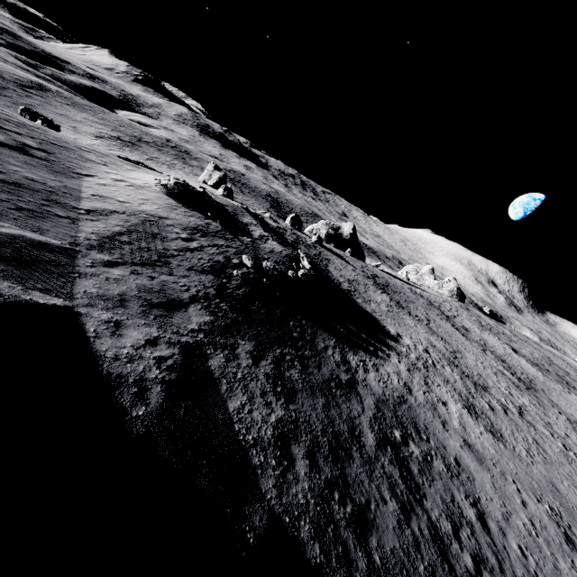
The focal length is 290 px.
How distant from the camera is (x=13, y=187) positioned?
11.2 meters

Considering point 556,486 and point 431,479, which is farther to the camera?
point 556,486

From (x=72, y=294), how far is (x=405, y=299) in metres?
42.5

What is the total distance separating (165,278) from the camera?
41.4ft

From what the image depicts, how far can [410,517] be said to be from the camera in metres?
9.03

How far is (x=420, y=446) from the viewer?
43.6 feet

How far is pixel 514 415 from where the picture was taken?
23672 mm

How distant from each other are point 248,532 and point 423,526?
22.4 feet

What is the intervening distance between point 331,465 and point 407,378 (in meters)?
12.6

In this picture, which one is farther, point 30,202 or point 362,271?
point 362,271

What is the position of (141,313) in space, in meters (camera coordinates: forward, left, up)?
(9.65, 4.90, -0.83)

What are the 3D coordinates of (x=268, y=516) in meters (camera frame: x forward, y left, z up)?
(6.12, 0.43, -4.83)

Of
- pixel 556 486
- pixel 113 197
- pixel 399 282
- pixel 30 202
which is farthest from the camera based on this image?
pixel 399 282

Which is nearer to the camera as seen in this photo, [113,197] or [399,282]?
[113,197]

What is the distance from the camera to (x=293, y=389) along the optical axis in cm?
1116

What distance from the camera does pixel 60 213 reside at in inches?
468

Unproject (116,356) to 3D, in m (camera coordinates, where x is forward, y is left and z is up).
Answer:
(7.12, 4.24, -1.68)

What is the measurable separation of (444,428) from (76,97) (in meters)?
94.0

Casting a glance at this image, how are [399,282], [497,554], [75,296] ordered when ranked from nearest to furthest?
[75,296]
[497,554]
[399,282]

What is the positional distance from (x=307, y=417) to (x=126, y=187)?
16.8 meters

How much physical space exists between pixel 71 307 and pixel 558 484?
26136 mm

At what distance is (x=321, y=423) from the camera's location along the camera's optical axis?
1040 centimetres

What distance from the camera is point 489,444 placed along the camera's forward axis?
1703 cm
